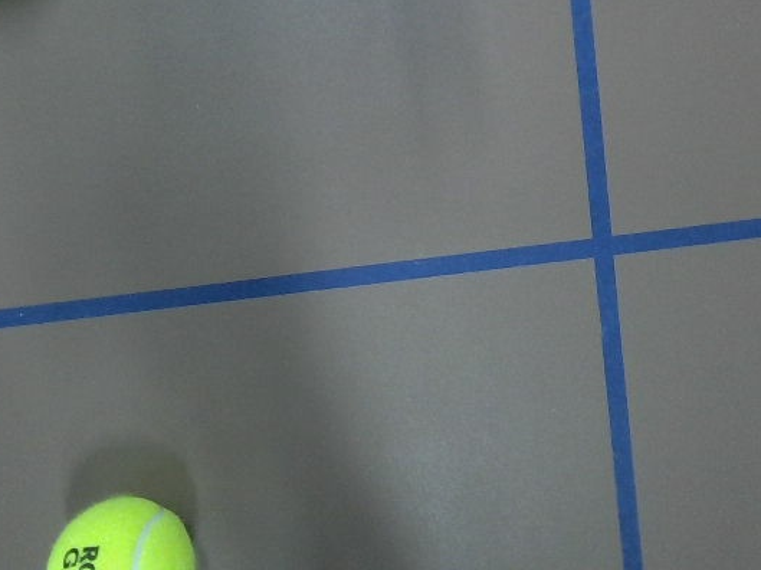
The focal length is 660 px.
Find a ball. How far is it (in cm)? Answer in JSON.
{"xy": [125, 533], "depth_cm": 30.0}
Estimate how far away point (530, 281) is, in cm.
34.6
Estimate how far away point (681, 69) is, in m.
0.340
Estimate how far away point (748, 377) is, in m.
0.346
